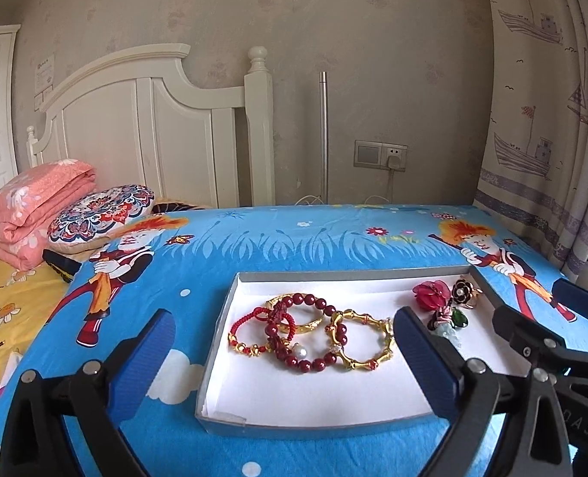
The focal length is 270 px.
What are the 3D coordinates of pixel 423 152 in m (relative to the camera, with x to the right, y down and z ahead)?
(0.423, -0.278, 0.760)

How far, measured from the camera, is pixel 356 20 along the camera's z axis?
0.600 m

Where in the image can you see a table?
[285,470]

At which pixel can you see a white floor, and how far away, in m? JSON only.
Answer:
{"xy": [310, 389], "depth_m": 0.184}

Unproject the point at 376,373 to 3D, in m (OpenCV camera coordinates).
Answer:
(0.069, 0.113, 0.194)

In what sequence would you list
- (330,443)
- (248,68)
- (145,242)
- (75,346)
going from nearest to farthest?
(330,443), (75,346), (145,242), (248,68)

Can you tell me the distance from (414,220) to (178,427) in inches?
19.36

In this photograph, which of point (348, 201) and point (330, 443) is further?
point (348, 201)

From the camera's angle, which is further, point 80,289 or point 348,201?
point 348,201

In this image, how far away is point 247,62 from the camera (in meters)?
0.709

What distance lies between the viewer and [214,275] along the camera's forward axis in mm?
324

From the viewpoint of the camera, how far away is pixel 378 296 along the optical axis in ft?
0.917

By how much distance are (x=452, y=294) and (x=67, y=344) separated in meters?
0.440

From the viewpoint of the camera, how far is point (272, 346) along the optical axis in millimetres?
211

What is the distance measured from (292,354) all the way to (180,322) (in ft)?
0.408

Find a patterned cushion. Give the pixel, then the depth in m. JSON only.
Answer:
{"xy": [100, 212], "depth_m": 0.558}

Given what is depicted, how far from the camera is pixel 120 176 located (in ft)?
2.970

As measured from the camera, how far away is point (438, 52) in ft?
1.962

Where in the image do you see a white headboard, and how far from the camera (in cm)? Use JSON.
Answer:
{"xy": [156, 135], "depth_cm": 81.3}

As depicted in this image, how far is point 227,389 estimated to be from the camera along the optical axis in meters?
0.181

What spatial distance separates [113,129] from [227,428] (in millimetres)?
1114

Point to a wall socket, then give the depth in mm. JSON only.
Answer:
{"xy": [379, 154], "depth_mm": 787}

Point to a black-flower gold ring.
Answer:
(463, 292)
